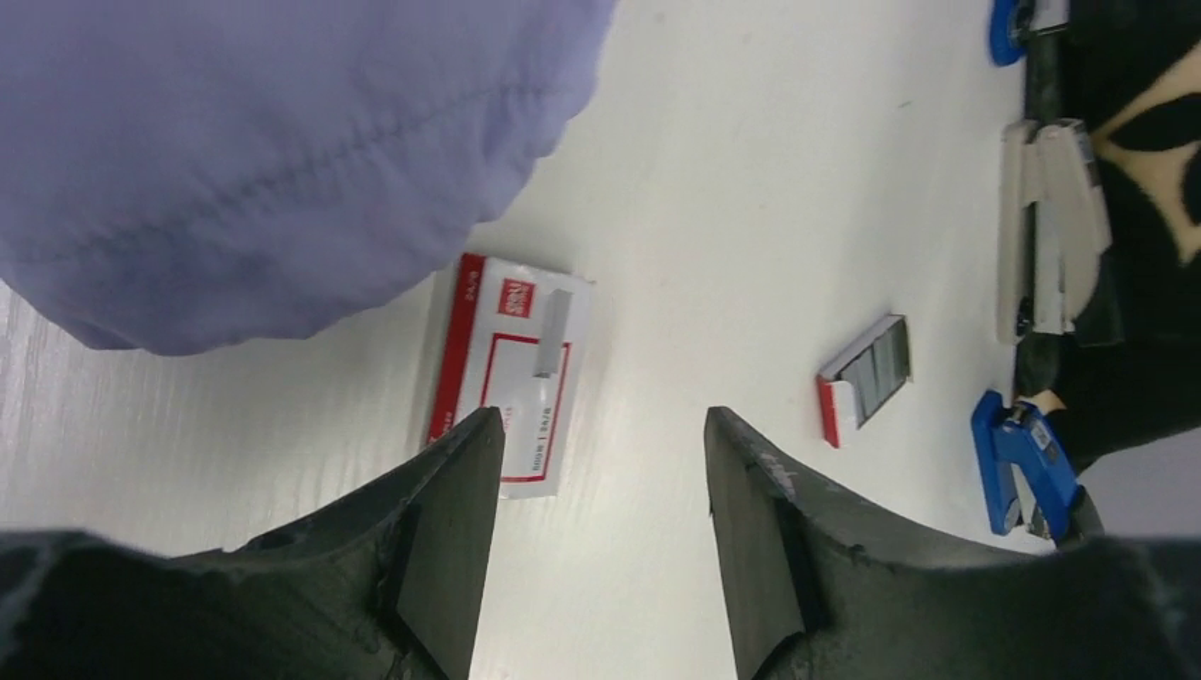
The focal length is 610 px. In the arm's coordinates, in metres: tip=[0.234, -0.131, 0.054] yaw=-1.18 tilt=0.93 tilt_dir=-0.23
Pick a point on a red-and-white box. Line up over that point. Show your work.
Red-and-white box: pixel (523, 305)
Spot straight below the gripper: (509, 383)
Offset right in the image ≈ 0.004 m
Offset up in the image ≈ 0.024 m
Image right, in the arm's axes = (cos(yaw), sin(yaw)) = (cos(-1.18), sin(-1.18)) = (0.381, -0.925)
Image up, in the arm's axes = (-sin(yaw), cos(yaw)) = (0.925, 0.381)
Move = offset right × image right + offset up × image up = 0.004 × (0.381, -0.925) + 0.024 × (0.925, 0.381) = (0.024, 0.005) m
Goal = tip + move = (0.234, -0.131) + (0.024, 0.005) = (0.258, -0.126) m
Length of the move = √(0.024² + 0.005²) = 0.025 m
Already lined up (within 0.02 m)? 0.025 ≥ 0.02, so no
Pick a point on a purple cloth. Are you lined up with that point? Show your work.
Purple cloth: pixel (264, 149)
Spot straight below the gripper: (509, 383)
Offset right in the image ≈ -0.071 m
Offset up in the image ≈ 0.056 m
Image right, in the arm's axes = (cos(yaw), sin(yaw)) = (cos(-1.18), sin(-1.18)) = (0.381, -0.925)
Image up, in the arm's axes = (-sin(yaw), cos(yaw)) = (0.925, 0.381)
Move = offset right × image right + offset up × image up = -0.071 × (0.381, -0.925) + 0.056 × (0.925, 0.381) = (0.025, 0.087) m
Goal = tip + move = (0.234, -0.131) + (0.025, 0.087) = (0.259, -0.044) m
Length of the move = √(0.025² + 0.087²) = 0.091 m
Lined up (within 0.02 m)? 0.091 ≥ 0.02, so no
